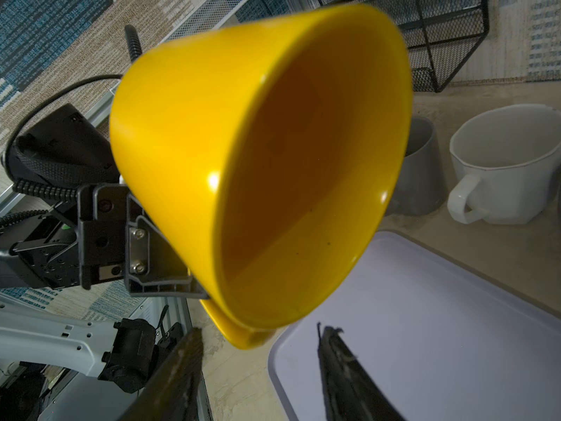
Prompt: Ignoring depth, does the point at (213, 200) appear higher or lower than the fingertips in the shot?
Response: higher

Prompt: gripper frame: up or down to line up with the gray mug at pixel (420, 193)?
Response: down

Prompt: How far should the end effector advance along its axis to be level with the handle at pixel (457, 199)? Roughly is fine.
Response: 15 centimeters

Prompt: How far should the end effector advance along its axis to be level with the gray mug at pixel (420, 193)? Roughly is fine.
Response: 23 centimeters

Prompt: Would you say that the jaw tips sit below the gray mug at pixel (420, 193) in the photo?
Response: yes

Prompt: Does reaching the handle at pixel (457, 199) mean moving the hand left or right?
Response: right

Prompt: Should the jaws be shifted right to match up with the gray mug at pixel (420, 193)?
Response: yes

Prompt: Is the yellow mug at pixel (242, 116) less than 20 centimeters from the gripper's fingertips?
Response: yes

